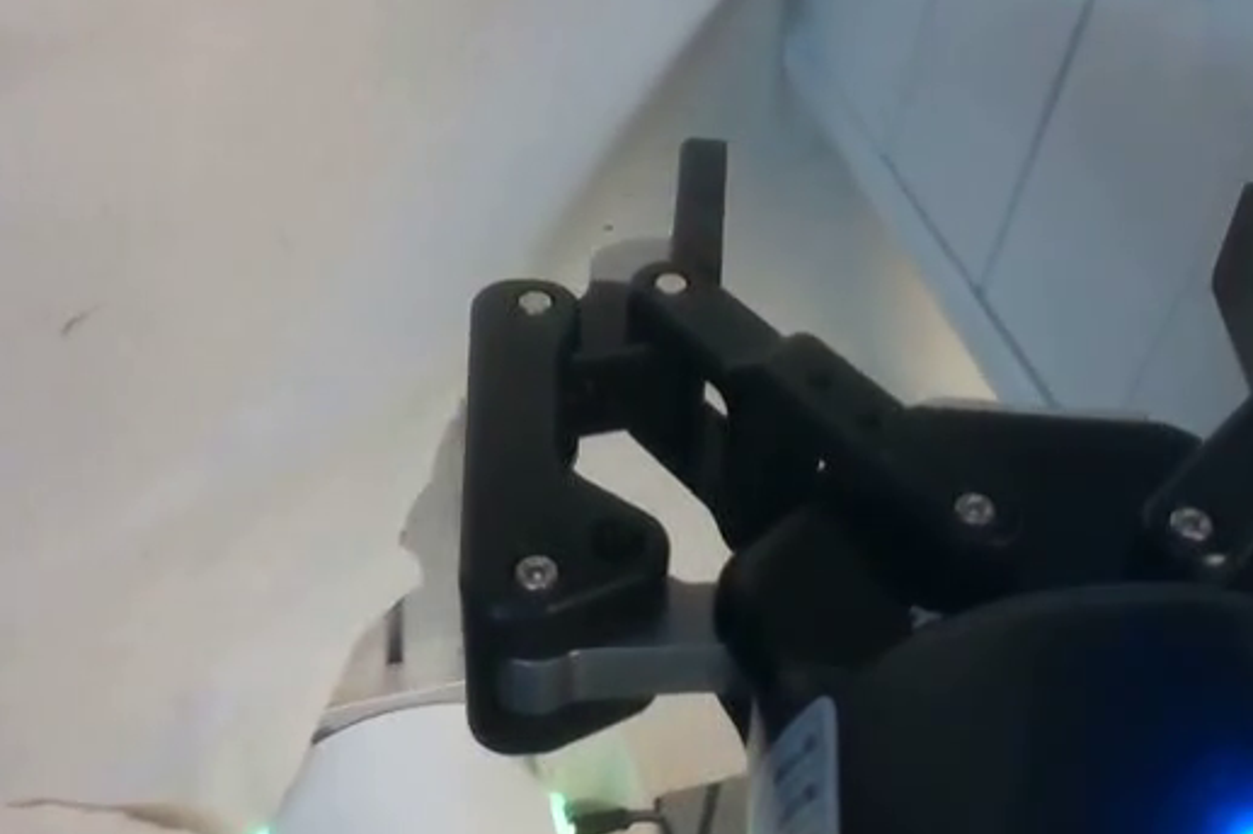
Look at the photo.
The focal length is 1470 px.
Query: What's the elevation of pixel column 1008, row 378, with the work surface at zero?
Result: 19.8 cm
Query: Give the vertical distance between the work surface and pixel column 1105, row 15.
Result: 18.0 cm
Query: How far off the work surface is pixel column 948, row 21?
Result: 10.7 cm
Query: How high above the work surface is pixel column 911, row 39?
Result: 8.9 cm
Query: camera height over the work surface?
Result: 46.4 cm
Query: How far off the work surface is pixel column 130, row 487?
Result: 0.0 cm
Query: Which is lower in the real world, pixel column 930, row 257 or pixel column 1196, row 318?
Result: Pixel column 930, row 257
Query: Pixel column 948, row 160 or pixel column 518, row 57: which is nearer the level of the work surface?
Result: Pixel column 518, row 57
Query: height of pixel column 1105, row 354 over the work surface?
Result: 23.0 cm
